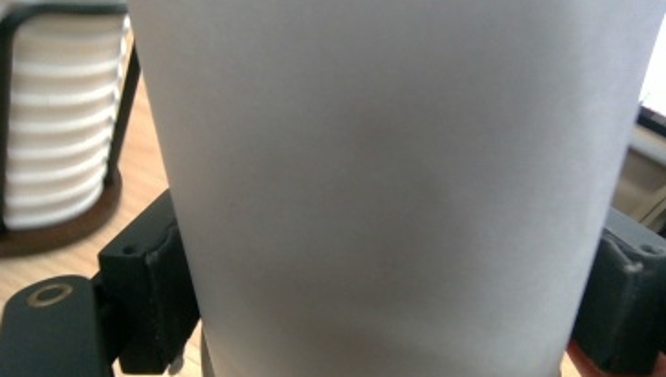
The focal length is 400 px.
The 3D distance between the spot at pixel (222, 249) and the spot at pixel (165, 86) comes to 2.3 centimeters.
The 3D distance between the spot at pixel (74, 264) and the spot at pixel (460, 154) comes to 22.3 centimeters.
The 3D distance between the spot at pixel (630, 352) and the spot at pixel (169, 213) comes to 8.8 centimeters.
The range from the camera to the spot at pixel (74, 264) is 20.5 centimeters.
The spot at pixel (169, 213) lies at roughly 7.7 centimeters from the camera.
The camera is separated from the spot at pixel (630, 352) by 7.0 centimeters.
The z-distance from the camera to the spot at pixel (165, 86) is 4.9 centimeters.
Of the spot at pixel (460, 154) and the spot at pixel (123, 258), the lower depth value goes to the spot at pixel (460, 154).
